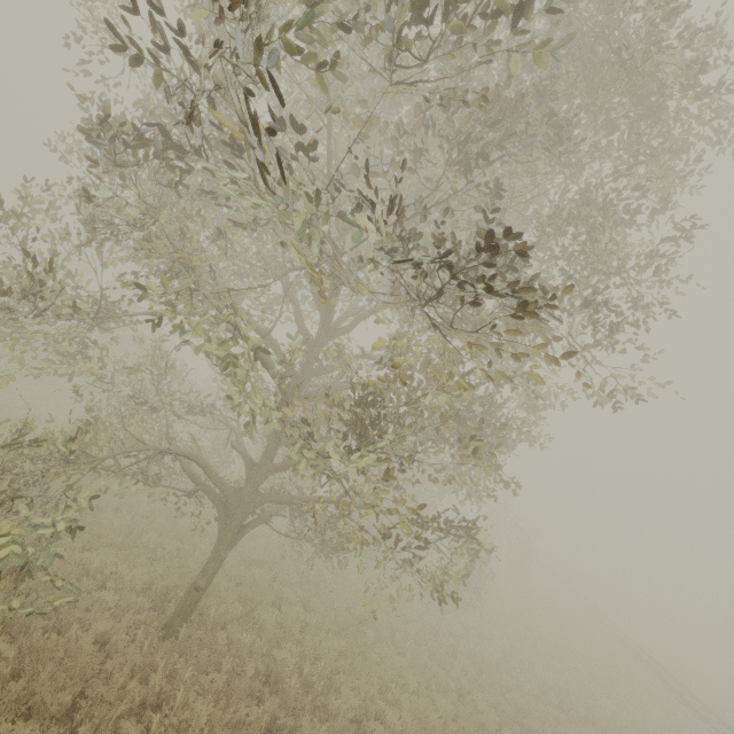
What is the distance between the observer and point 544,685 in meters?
14.5

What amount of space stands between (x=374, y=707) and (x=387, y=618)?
480 centimetres

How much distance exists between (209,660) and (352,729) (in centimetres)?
341

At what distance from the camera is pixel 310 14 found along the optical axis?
7.14 feet

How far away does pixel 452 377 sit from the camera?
3701 mm

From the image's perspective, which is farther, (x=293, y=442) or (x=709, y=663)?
(x=709, y=663)

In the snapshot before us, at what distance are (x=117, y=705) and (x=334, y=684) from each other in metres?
5.07

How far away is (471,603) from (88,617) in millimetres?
16582

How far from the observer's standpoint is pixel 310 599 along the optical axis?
11906 mm

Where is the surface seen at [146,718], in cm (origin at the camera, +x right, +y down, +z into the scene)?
(-383, 609, 636)

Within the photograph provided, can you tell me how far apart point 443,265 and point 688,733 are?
23274 mm

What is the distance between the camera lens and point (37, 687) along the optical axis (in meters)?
5.57

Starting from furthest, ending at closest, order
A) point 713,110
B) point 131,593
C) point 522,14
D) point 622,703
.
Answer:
point 622,703 → point 131,593 → point 713,110 → point 522,14

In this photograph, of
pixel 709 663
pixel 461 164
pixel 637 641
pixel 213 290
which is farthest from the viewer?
pixel 709 663

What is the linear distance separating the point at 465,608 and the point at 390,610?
5.89 m

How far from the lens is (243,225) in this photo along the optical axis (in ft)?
19.2

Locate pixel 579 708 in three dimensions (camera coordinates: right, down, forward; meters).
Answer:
(7.83, 12.55, 13.50)

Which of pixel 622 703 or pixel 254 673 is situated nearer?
pixel 254 673

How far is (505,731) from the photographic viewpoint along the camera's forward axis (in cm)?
1022

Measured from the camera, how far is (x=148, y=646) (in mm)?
7176

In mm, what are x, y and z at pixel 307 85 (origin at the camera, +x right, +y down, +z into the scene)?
(-1381, -6581, 8578)

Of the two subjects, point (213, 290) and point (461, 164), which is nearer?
point (213, 290)

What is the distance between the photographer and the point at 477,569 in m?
18.8
